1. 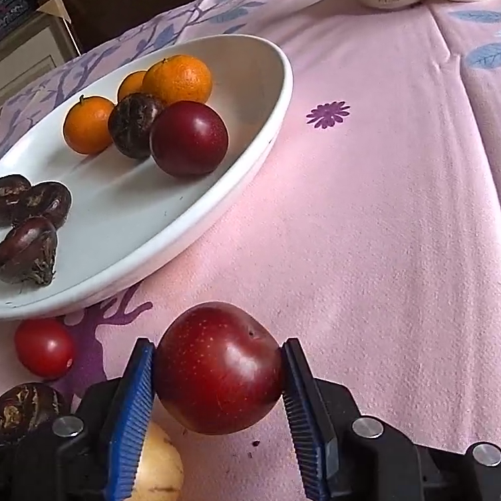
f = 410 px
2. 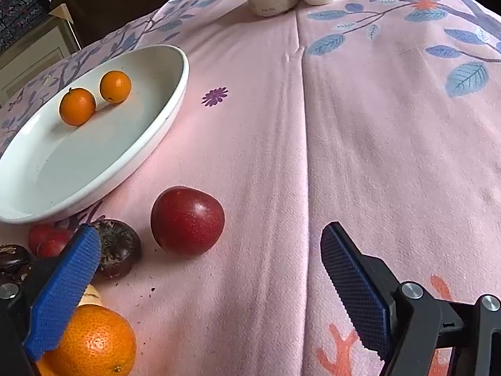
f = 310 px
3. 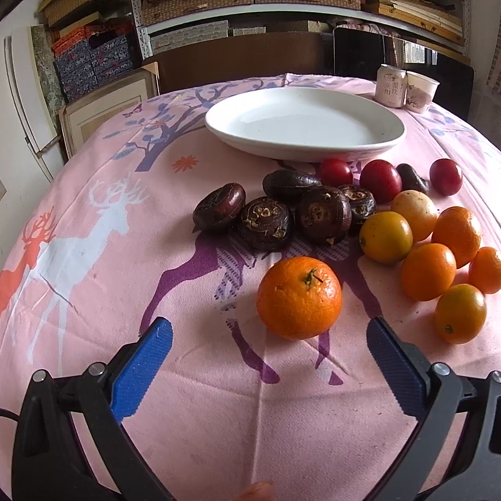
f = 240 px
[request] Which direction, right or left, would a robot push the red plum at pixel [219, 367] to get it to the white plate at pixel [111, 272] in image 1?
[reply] left
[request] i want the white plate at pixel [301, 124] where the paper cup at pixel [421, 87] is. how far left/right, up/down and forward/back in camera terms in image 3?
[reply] right: 26.0cm, up: 15.6cm, forward: 2.5cm
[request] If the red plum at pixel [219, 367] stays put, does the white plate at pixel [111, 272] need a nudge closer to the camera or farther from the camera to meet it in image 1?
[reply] closer
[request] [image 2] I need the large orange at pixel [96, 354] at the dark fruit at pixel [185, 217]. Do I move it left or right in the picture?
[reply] right
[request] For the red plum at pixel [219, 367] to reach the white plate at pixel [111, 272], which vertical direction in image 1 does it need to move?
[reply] up
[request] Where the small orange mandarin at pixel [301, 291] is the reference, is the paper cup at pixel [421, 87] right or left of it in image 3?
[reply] right
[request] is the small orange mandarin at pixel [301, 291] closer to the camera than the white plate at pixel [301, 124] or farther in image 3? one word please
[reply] closer
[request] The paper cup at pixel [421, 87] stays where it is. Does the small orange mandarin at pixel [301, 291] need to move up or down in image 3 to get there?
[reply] up
